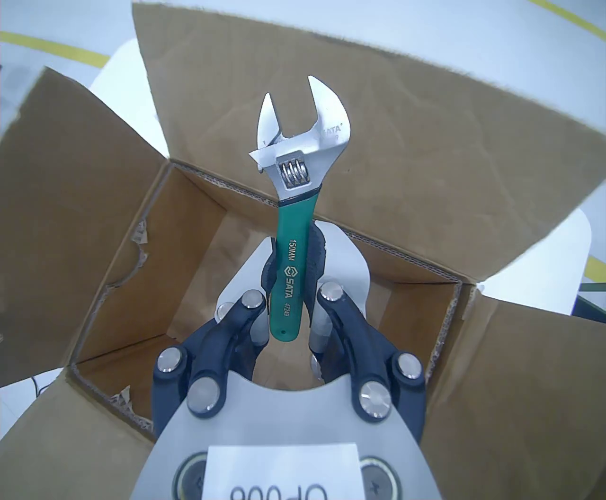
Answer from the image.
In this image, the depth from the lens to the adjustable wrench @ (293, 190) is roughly 114 millimetres.
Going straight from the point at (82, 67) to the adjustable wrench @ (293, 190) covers 1984 millimetres.
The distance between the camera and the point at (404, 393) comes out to 63 millimetres.
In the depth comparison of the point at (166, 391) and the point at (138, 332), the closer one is the point at (166, 391).
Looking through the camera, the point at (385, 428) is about 54 millimetres away.
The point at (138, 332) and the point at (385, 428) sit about 321 millimetres from each other.
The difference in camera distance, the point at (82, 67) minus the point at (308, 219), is 1119 millimetres.
